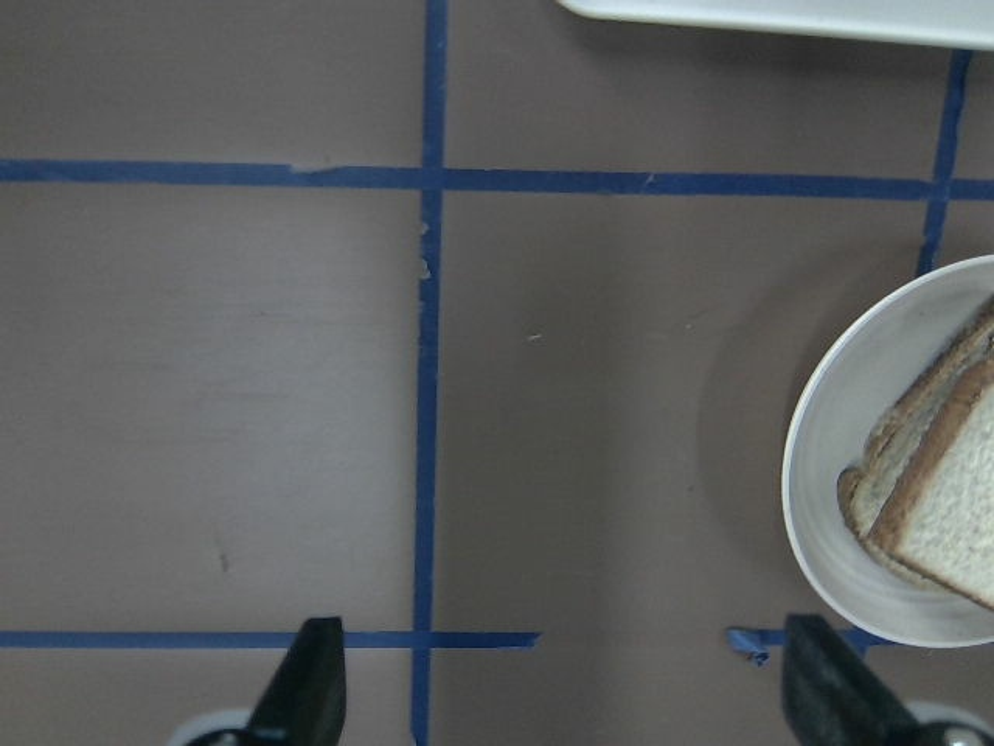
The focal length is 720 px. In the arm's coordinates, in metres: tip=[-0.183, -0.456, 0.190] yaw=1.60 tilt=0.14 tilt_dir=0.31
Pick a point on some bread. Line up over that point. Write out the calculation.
Bread: pixel (934, 527)
Spot straight below the gripper: (509, 395)
Error right in the image ~ 0.195 m
Error up in the image ~ -0.057 m
Image right, in the arm's axes = (cos(yaw), sin(yaw)) = (cos(1.60), sin(1.60)) = (-0.029, 1.000)
Image up, in the arm's axes = (-sin(yaw), cos(yaw)) = (-1.000, -0.029)
Move = error right * image right + error up * image up = 0.195 * (-0.029, 1.000) + (-0.057) * (-1.000, -0.029) = (0.051, 0.197) m
New position = tip + move = (-0.183, -0.456) + (0.051, 0.197) = (-0.132, -0.259) m
Distance to move = sqrt(0.051**2 + 0.197**2) = 0.203 m
Already lined up (within 0.02 m)? 0.203 >= 0.02, so no
